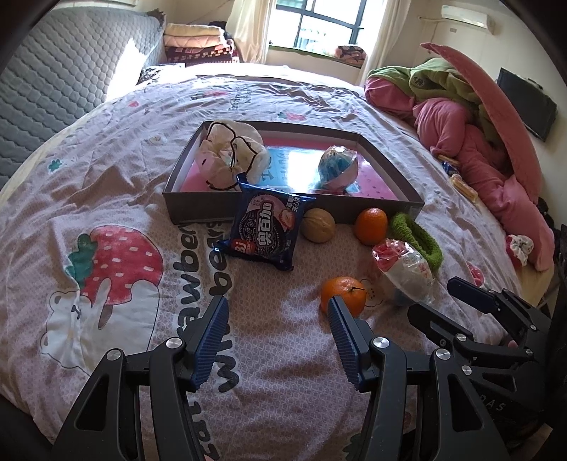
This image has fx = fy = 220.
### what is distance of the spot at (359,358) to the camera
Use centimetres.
6.9 centimetres.

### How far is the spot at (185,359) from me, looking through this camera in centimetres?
6.7 centimetres.

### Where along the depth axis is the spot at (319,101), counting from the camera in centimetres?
60.8 centimetres.

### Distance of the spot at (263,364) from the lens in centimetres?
13.4 centimetres.

